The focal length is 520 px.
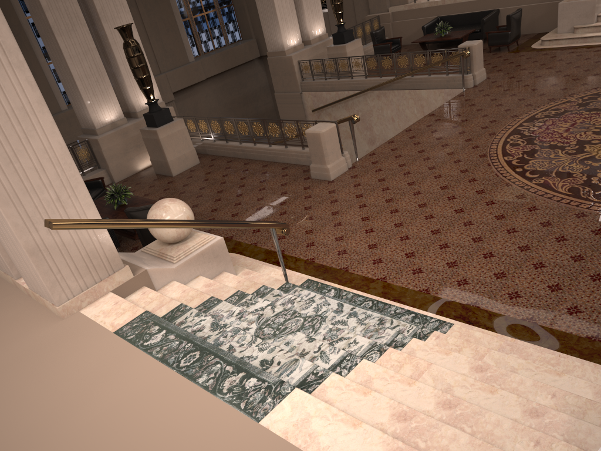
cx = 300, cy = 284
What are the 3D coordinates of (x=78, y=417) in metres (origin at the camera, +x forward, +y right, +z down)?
(3.43, -1.47, 0.88)

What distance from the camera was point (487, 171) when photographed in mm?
7377

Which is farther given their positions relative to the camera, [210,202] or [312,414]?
[210,202]

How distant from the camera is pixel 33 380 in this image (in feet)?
12.8

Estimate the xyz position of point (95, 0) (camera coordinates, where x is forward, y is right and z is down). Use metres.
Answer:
(10.19, -4.04, -5.59)

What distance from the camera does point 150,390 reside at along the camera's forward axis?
3493mm

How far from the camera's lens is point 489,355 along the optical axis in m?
3.98

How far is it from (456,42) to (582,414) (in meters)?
14.4

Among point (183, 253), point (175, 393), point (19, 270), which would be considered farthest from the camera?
point (183, 253)

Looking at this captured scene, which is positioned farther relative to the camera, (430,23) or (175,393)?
(430,23)

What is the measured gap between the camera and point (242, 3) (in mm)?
20376

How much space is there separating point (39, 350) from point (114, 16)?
8.83 metres

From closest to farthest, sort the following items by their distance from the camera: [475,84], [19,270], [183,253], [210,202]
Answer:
[19,270] → [183,253] → [210,202] → [475,84]

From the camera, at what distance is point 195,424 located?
313 cm

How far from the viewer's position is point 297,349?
12.9 feet

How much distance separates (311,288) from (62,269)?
96.8 inches

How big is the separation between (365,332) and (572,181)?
4.10 meters

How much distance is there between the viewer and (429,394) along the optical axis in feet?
10.7

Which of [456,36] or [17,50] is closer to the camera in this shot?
[17,50]

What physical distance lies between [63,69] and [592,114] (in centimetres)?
976

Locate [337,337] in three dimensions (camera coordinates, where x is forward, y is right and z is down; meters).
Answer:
(4.12, 0.30, 0.42)

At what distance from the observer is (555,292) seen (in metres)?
4.87

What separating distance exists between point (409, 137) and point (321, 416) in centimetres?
742
